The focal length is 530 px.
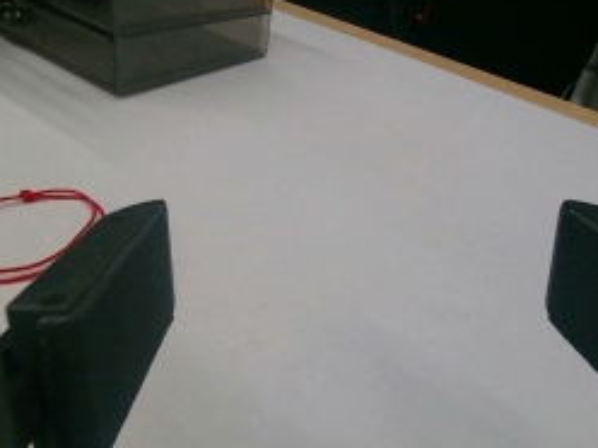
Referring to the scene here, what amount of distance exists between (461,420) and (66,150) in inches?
8.21

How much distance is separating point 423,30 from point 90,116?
1.929 metres

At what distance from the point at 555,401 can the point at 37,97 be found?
291mm

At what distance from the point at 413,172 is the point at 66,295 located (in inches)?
9.31

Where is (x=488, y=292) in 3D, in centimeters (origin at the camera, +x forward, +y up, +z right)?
(20.7, -2.7, 7.5)

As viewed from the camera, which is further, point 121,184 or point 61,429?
point 121,184

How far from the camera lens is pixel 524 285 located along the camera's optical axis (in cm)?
21.4

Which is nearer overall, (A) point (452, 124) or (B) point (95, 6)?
(B) point (95, 6)

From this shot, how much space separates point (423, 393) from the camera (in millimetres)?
165

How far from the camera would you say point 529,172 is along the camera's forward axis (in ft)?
0.977

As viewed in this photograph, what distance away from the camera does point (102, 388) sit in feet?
0.219

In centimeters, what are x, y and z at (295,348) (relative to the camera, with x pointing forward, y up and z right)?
(17.3, -4.0, -0.1)

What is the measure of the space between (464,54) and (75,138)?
189.0cm

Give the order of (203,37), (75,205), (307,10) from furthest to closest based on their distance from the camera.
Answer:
(307,10) > (203,37) > (75,205)

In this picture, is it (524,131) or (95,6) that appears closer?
(95,6)

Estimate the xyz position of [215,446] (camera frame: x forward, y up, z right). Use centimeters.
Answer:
(14.3, -5.9, -2.2)

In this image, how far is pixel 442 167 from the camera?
0.289 metres

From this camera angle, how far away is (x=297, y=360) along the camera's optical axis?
0.557ft

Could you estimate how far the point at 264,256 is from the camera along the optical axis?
208 millimetres

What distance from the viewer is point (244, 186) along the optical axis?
9.71 inches

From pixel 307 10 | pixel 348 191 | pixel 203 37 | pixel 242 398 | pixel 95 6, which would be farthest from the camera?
pixel 307 10

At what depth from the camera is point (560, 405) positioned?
0.549 ft

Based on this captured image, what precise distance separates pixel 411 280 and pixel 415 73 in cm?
25.6
